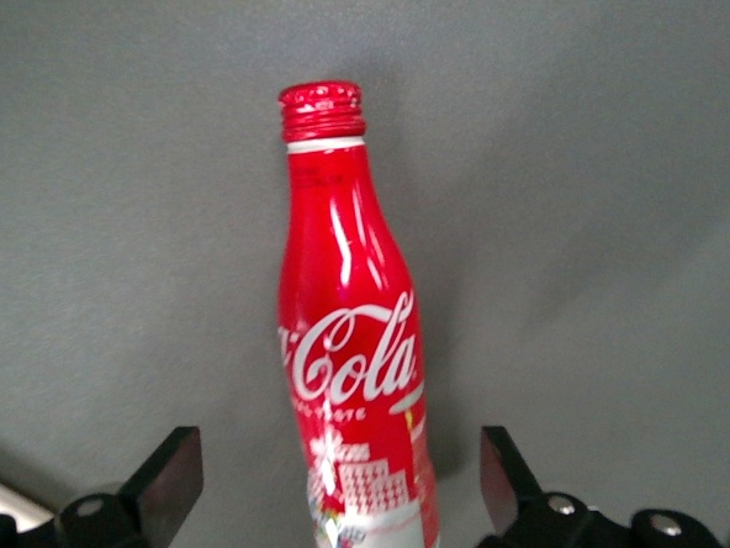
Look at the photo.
Question: Find the bottle and give the pixel.
Answer: (348, 346)

